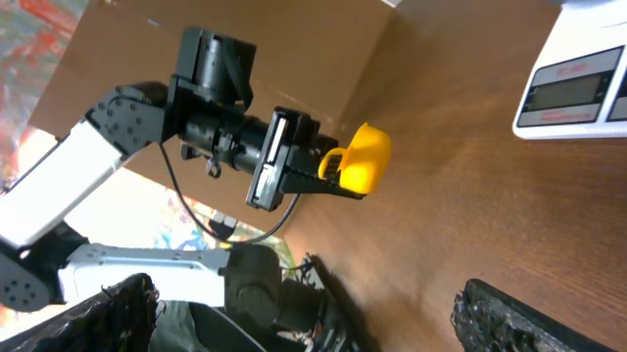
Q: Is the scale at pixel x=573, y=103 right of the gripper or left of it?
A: right
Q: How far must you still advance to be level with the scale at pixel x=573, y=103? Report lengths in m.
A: roughly 0.169 m
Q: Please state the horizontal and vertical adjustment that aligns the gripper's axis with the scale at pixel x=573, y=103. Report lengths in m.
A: 0.197 m right; 0.022 m up
